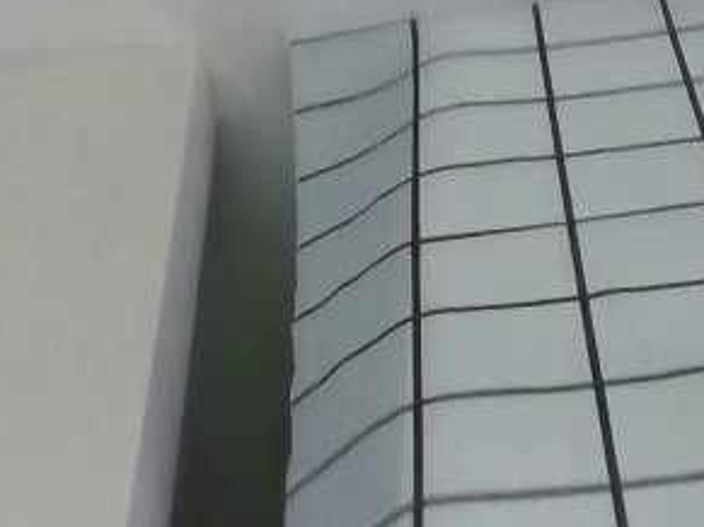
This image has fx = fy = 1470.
**Say the depth of pixel x=407, y=325. Tell me briefly.**
43.3 centimetres, roughly.

**Which is more close to camera, pixel x=538, y=27 or pixel x=378, y=201? Tell me briefly.**
Pixel x=378, y=201, I think.

**Find the distance between pixel x=192, y=117 and the camera. Answer in a sentence.**
It's roughly 56.4 centimetres from the lens.

**Taking 100 centimetres as the threshold, is pixel x=260, y=44 beyond it from the camera?**
No

